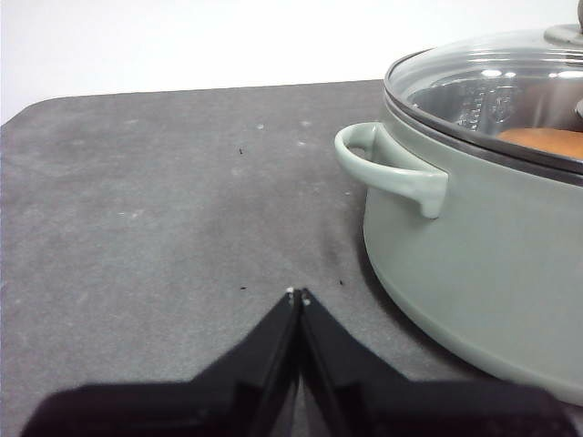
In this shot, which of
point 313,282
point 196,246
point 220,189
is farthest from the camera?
point 220,189

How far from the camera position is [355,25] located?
2.338 feet

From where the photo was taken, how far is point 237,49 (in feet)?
2.32

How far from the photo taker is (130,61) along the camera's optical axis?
27.20 inches

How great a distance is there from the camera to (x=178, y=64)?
2.312 ft

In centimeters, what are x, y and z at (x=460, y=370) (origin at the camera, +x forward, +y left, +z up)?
(24.4, -9.5, -8.9)

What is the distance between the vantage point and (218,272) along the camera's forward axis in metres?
0.32

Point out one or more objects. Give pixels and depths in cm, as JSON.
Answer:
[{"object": "pot", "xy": [483, 256], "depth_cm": 19.0}, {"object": "orange-brown potato", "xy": [546, 142], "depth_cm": 26.2}]

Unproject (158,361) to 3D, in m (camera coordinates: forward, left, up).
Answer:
(0.252, 0.084, -0.087)

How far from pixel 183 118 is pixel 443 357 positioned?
0.49 m

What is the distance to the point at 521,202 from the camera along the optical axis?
16.9 cm

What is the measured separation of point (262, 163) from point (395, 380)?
0.41 meters

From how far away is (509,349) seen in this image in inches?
7.91

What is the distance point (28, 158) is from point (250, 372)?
0.53 m

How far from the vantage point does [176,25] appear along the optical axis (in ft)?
2.21

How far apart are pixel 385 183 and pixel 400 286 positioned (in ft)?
0.25

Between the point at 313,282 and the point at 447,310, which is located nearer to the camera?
the point at 447,310

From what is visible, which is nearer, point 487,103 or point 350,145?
point 350,145
